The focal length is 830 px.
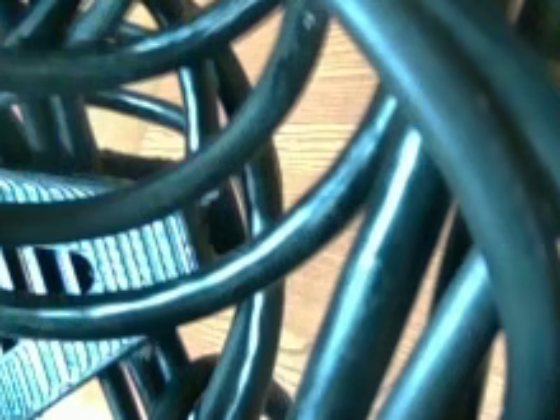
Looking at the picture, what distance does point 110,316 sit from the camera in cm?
9.3

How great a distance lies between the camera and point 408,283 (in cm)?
7.4

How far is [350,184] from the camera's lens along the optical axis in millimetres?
79

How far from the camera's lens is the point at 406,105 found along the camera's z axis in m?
0.068

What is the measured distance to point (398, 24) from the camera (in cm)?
6.7

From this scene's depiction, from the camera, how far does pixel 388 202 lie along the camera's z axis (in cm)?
7.3

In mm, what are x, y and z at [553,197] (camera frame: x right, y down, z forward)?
(22, -1, 69)

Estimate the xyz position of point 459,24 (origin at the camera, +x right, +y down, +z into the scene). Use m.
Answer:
(0.014, -0.015, 0.068)

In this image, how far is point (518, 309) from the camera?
0.227ft

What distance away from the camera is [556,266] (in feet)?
0.227

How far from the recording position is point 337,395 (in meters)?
0.076

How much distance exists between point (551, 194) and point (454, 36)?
15mm

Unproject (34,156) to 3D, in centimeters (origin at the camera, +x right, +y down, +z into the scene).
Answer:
(-4.2, -0.9, 14.0)
